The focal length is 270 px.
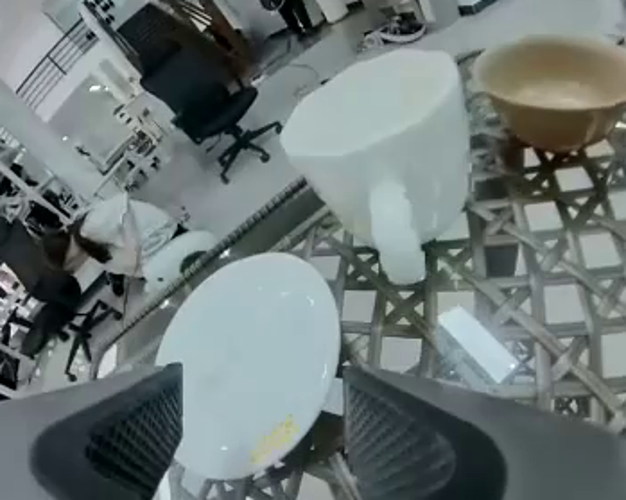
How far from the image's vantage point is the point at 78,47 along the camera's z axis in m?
4.277

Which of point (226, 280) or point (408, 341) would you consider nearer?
point (408, 341)

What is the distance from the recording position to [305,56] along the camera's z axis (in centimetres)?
236.1

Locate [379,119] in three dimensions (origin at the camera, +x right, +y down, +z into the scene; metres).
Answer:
(0.032, -0.060, 0.118)

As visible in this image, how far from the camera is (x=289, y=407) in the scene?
0.473ft

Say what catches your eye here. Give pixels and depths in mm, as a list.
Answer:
- large plate [248, 355]: 178 mm

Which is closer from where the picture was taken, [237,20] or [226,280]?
[226,280]

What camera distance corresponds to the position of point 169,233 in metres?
1.323

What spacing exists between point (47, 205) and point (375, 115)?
2.436 meters

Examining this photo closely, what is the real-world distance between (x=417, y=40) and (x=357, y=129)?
8.925 feet

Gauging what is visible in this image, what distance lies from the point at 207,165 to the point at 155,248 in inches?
56.45

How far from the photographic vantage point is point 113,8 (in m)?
4.900

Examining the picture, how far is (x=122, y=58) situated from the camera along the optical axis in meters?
2.752

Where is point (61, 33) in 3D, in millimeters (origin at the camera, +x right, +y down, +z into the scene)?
(-6183, -5657, 3842)

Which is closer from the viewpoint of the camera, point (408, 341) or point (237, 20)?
point (408, 341)

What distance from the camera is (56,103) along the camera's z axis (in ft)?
15.161

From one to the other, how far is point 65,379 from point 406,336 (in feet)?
8.556

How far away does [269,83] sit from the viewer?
2.372 meters
